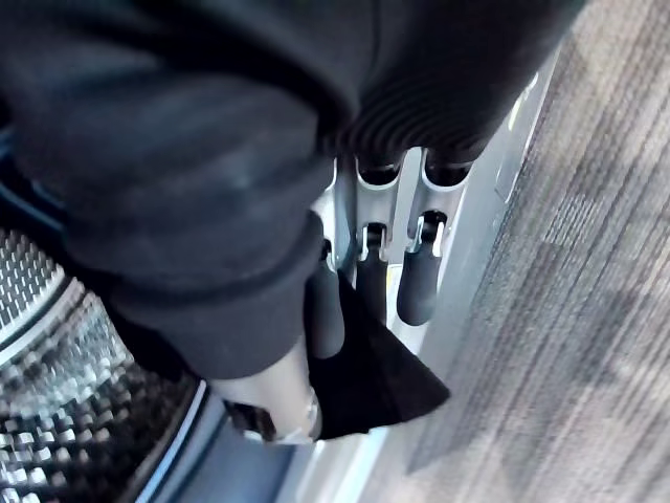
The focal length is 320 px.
Measure the drum located at <53, 313> to the point at <537, 65>, straight line. Reply in plain English. It comes to 133 millimeters.
Find the distance between the drum located at <53, 313> and the camera. Reply in plain English. 92 millimeters.
How far away from the viewer does the point at <648, 77> sit? Reply in plain English. Roughly 257 millimeters.
Need to know the nearer one: the point at <258, 421> or the point at <506, 487>. Reply in plain English. Looks like the point at <258, 421>.
